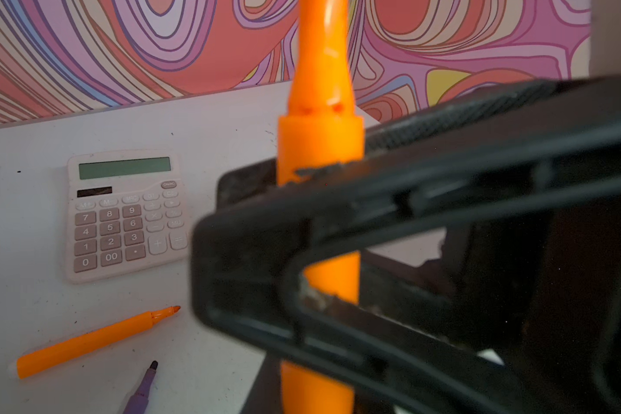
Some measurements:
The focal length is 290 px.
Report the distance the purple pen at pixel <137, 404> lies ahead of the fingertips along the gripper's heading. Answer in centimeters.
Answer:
About 7.2 cm
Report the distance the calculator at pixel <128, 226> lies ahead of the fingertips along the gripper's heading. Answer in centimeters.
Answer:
About 20.9 cm
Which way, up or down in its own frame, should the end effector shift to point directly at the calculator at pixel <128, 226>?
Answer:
Down
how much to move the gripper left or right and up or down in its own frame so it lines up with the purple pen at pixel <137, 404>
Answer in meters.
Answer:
Left 0.142 m, down 0.173 m
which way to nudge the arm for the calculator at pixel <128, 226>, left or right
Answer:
Left
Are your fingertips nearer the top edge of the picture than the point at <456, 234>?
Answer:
No
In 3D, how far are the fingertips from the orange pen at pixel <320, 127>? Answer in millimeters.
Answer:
About 72 mm
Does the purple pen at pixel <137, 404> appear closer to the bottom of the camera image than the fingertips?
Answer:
Yes
